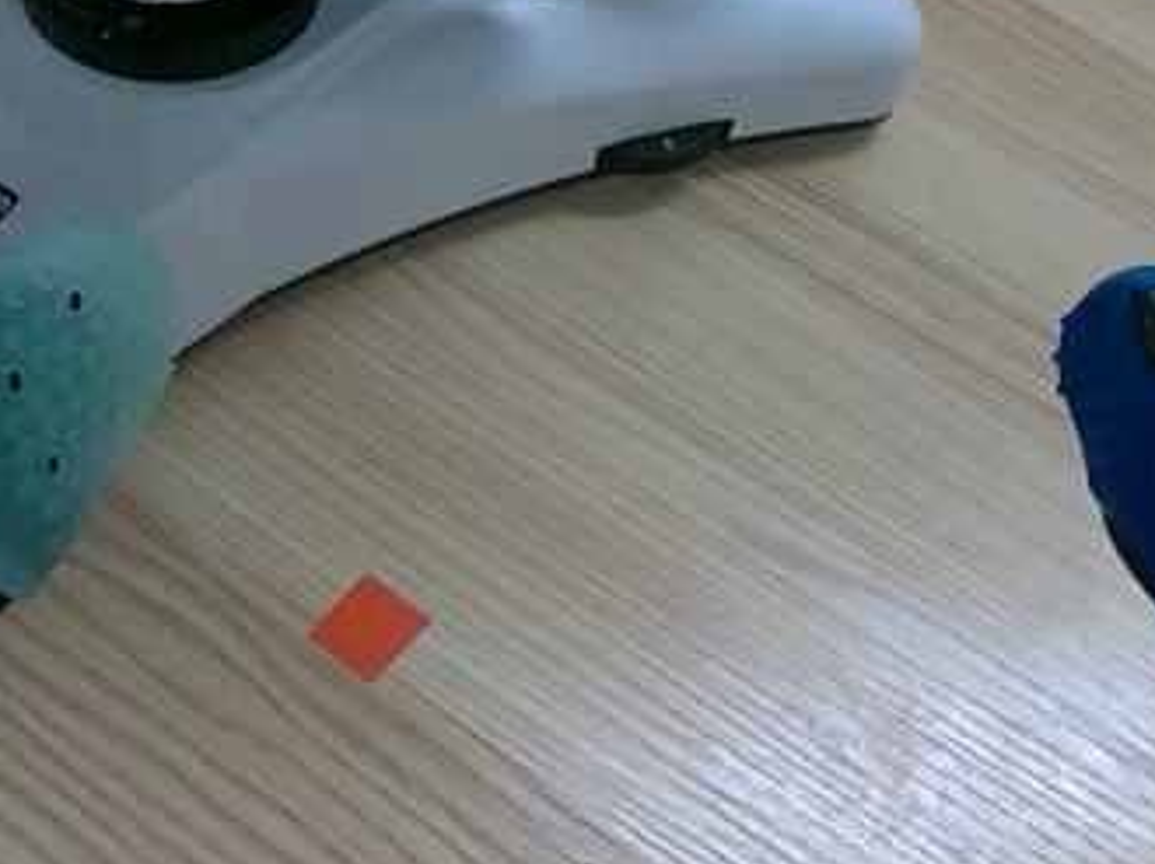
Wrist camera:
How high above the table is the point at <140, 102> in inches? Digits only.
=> 2.8
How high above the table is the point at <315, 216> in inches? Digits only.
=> 1.4
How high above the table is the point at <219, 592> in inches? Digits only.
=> 0.0
